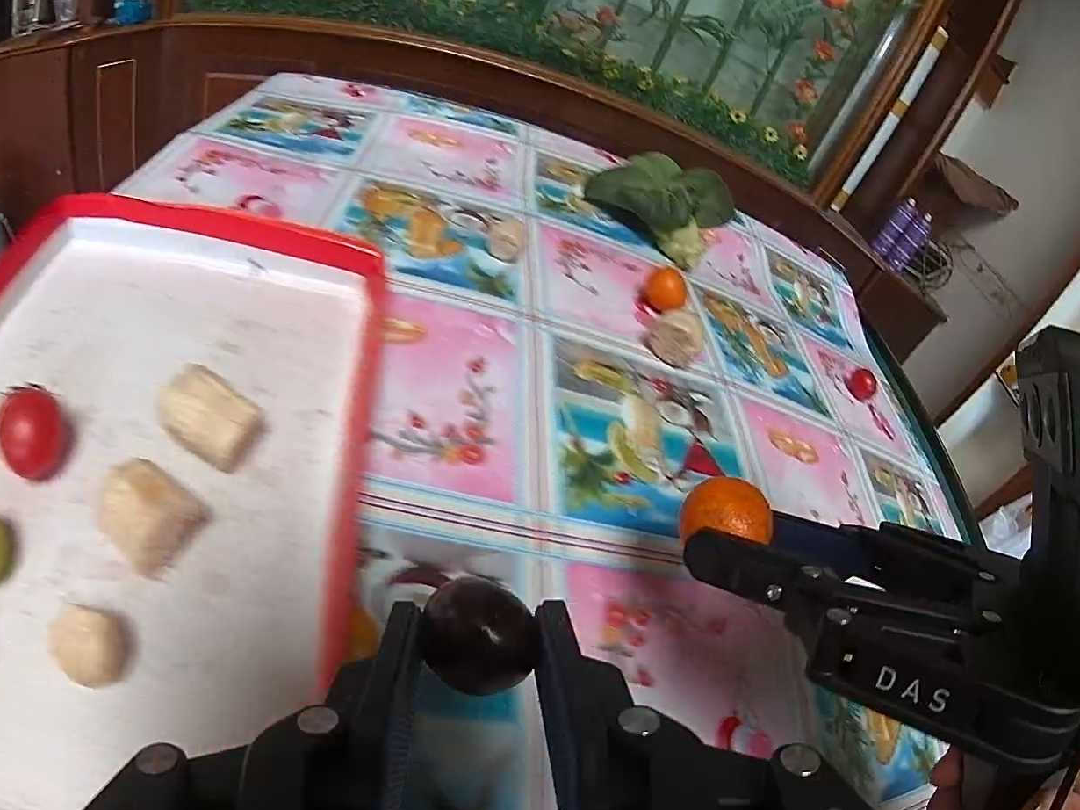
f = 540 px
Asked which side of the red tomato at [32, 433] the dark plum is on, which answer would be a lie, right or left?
left

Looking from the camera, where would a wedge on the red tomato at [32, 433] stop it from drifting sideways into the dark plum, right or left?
right

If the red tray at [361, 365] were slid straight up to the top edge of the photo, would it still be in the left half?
yes

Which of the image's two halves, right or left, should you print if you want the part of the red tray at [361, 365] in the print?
left

